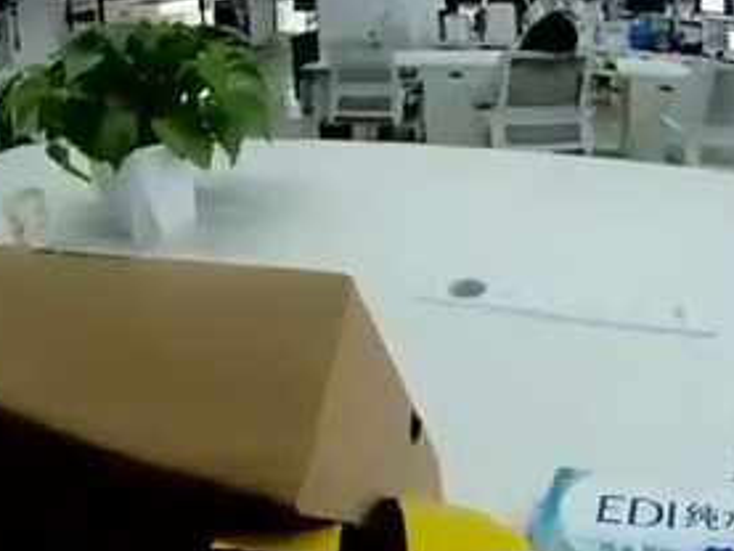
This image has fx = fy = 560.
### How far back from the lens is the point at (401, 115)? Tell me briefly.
Looks like 3.30 meters.

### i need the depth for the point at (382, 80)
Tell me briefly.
Approximately 3.28 meters.

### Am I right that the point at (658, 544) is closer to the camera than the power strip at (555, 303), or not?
yep

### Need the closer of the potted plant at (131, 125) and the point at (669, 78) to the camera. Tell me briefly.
the potted plant at (131, 125)

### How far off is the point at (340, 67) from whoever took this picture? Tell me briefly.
Close to 3.37 meters.

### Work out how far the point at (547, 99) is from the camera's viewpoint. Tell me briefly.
Approximately 2.41 meters.

